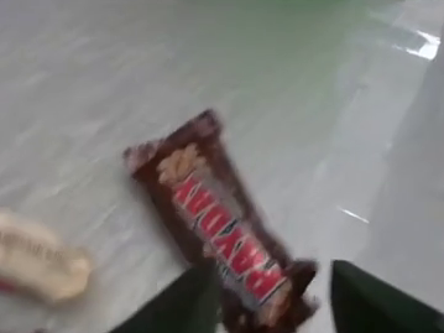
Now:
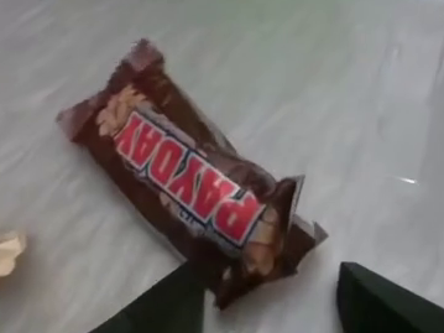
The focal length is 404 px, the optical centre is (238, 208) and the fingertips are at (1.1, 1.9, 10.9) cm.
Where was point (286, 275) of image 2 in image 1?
[288, 332]
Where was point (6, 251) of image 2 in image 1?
[80, 271]
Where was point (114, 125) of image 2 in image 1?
[174, 176]
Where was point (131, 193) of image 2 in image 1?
[178, 237]
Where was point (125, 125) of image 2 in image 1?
[184, 180]
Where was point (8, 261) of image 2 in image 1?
[80, 279]
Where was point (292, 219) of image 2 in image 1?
[303, 295]
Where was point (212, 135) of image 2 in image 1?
[256, 213]
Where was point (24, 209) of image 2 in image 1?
[80, 230]
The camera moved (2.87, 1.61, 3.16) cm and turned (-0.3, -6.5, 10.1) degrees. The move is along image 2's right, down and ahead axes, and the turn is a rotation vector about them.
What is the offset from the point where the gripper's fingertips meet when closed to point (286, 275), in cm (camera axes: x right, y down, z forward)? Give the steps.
In image 1: (288, 332)
Lens distortion: small
With the camera's turn undone = (288, 332) rotated by (0.3, 6.5, -10.1) degrees = (357, 318)
Shift in x = 357 - 286 = 71 px
Pixels from centre = 357 - 238 = 119 px
Depth = (focal length * move right - pixels from centre * move ahead) / shift = (404 * 2.87 - 119 * 3.16) / 71 = (1159.48 - 376.04) / 71 = 783.44 / 71 = 11.0 cm
Right of the camera = (x - centre x) * depth / focal length = (286 - 238) * 11.0 / 404 = 1.3 cm
Down from the camera = (y - centre y) * depth / focal length = (275 - 208) * 11.0 / 404 = 1.8 cm
Offset = (right, down, depth) - fingertips = (1.3, 1.8, 11.0) - (1.1, 1.9, 10.9) = (0.2, -0.1, 0.1) cm
Between the fingers? yes
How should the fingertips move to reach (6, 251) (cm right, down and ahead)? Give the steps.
In image 1: (80, 271)
Lens distortion: small
With the camera's turn undone = (80, 271) rotated by (0.3, 6.5, -10.1) degrees = (143, 289)
Shift in x = 143 - 6 = 137 px
Pixels from centre = 143 - 238 = -95 px
Depth = (focal length * move right - pixels from centre * move ahead) / shift = (404 * 2.87 - (-95) * 3.16) / 137 = (1159.48 - (-300.2)) / 137 = 1459.68 / 137 = 10.7 cm
Right of the camera = (x - centre x) * depth / focal length = (6 - 238) * 10.7 / 404 = -6.1 cm
Down from the camera = (y - centre y) * depth / focal length = (251 - 208) * 10.7 / 404 = 1.1 cm
Offset = (right, down, depth) - fingertips = (-6.1, 1.1, 10.7) - (1.1, 1.9, 10.9) = (-7.2, -0.8, -0.2) cm
Between the fingers? no
